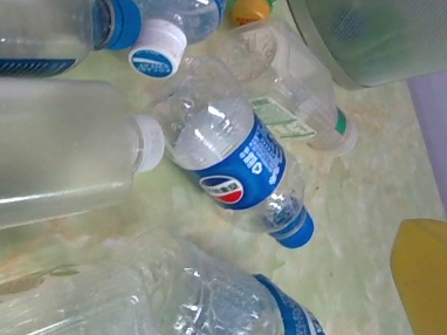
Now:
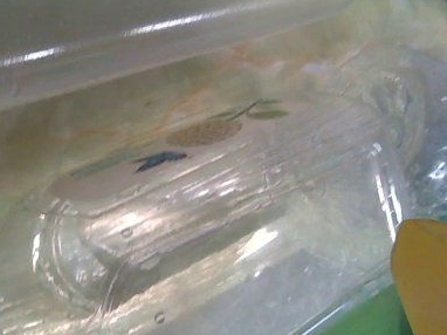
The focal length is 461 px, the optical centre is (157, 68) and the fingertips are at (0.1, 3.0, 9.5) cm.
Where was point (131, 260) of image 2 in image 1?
out of view
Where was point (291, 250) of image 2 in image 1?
out of view
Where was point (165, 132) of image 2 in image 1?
out of view
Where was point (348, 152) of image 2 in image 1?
[114, 301]
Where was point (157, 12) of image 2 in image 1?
out of view
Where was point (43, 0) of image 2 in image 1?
out of view
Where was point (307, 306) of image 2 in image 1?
out of view
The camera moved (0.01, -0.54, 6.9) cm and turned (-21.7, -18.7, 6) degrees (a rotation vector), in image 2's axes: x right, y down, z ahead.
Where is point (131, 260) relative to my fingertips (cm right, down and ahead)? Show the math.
Match in image 1: out of view, so can't triangulate
Depth by eye ≈ 11.3 cm
Right of the camera = (x - centre x) * depth / focal length = (131 - 157) * 11.3 / 461 = -0.6 cm
Down from the camera = (y - centre y) * depth / focal length = (260 - 68) * 11.3 / 461 = 4.7 cm
From the fingertips = (right, down, depth) - fingertips = (-0.6, 4.7, 11.3) - (0.1, 3.0, 9.5) = (-0.7, 1.7, 1.8) cm
If I closed now, would that point be between the fingertips? no
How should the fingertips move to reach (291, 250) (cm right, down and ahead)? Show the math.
Match in image 1: out of view, so can't triangulate
Depth by eye ≈ 12.7 cm
Right of the camera = (x - centre x) * depth / focal length = (291 - 157) * 12.7 / 461 = 3.7 cm
Down from the camera = (y - centre y) * depth / focal length = (250 - 68) * 12.7 / 461 = 5.0 cm
From the fingertips = (right, down, depth) - fingertips = (3.7, 5.0, 12.7) - (0.1, 3.0, 9.5) = (3.6, 2.0, 3.2) cm
If I closed now, would that point be between the fingertips? no
